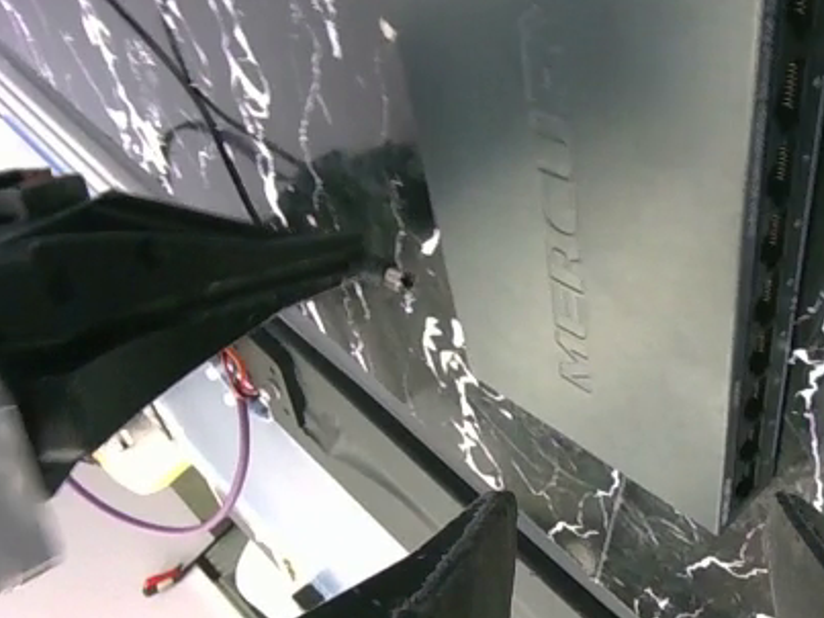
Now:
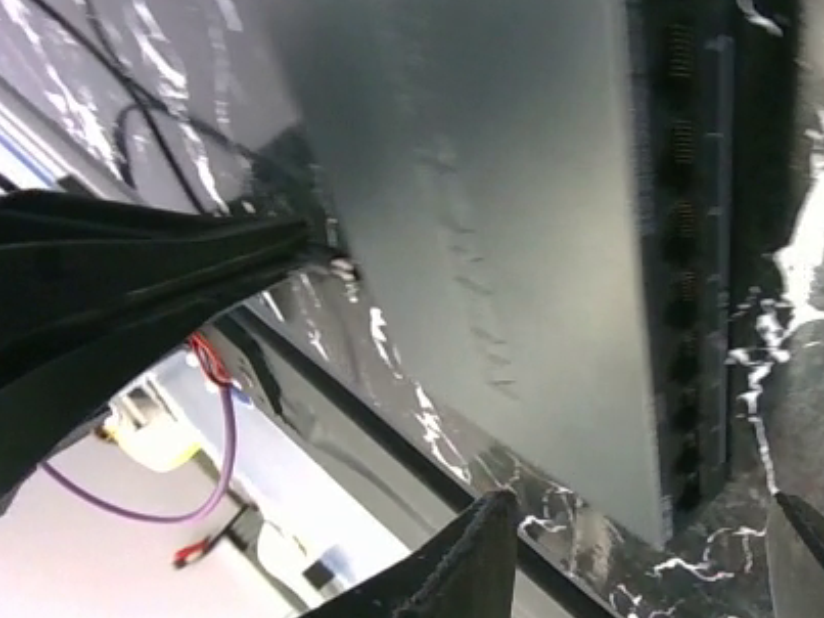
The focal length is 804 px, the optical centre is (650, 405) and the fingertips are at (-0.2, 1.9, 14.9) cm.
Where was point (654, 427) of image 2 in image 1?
[728, 412]
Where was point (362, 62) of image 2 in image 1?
[497, 83]
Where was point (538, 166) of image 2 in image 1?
[655, 177]
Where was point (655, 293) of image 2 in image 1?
[748, 289]
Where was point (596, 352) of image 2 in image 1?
[679, 347]
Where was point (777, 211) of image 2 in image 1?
out of view
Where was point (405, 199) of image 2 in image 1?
[513, 205]
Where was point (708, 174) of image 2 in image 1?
[799, 190]
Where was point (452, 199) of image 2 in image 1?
[559, 205]
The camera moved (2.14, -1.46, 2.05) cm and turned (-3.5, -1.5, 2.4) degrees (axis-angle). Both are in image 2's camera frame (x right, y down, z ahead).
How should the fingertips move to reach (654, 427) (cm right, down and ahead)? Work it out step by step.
Same point in image 1: (728, 412)
Lens distortion: small
With the camera's turn undone = (728, 412) rotated by (3.5, 1.5, -2.4) degrees = (749, 359)
Shift in x = 749 − 654 = 95 px
Pixels from centre = 749 − 650 = 99 px
Depth = (focal length × move right − pixels from centre × move ahead) / shift = (804 × 2.14 − 99 × 2.05) / 95 = (1720.56 − 202.95) / 95 = 1517.61 / 95 = 16.0 cm
Right of the camera = (x − centre x) × depth / focal length = (654 − 650) × 16.0 / 804 = 0.1 cm
Down from the camera = (y − centre y) × depth / focal length = (427 − 405) × 16.0 / 804 = 0.4 cm
Offset = (right, down, depth) − fingertips = (0.1, 0.4, 16.0) − (-0.2, 1.9, 14.9) = (0.3, -1.5, 1.1) cm
Between the fingers? no
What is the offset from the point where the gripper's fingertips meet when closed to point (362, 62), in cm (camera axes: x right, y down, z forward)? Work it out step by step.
Same point in image 1: (497, 83)
Lens distortion: small
With the camera's turn undone = (497, 83) rotated by (3.5, 1.5, -2.4) degrees = (500, 33)
Shift in x = 500 − 362 = 138 px
Pixels from centre = 500 − 650 = -150 px
Depth = (focal length × move right − pixels from centre × move ahead) / shift = (804 × 2.14 − (-150) × 2.05) / 138 = (1720.56 − (-307.5)) / 138 = 2028.06 / 138 = 14.7 cm
Right of the camera = (x − centre x) × depth / focal length = (362 − 650) × 14.7 / 804 = -5.3 cm
Down from the camera = (y − centre y) × depth / focal length = (62 − 405) × 14.7 / 804 = -6.3 cm
Offset = (right, down, depth) − fingertips = (-5.3, -6.3, 14.7) − (-0.2, 1.9, 14.9) = (-5.1, -8.2, -0.2) cm
Between the fingers? no
